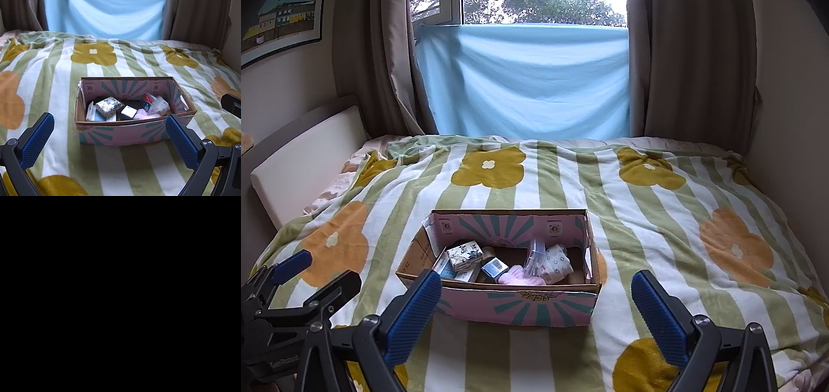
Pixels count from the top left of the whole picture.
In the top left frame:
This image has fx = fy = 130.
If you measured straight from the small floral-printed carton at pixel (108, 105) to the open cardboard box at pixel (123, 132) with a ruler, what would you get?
Estimated: 108 millimetres.
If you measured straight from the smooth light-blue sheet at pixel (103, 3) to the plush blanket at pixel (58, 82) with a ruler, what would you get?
Estimated: 843 millimetres.
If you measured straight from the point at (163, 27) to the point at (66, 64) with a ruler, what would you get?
Estimated: 914 millimetres.
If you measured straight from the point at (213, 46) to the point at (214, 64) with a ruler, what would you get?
Estimated: 444 millimetres.
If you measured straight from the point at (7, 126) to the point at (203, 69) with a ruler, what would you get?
Estimated: 1000 millimetres.
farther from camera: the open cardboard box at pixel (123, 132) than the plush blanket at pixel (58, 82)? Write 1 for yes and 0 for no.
0
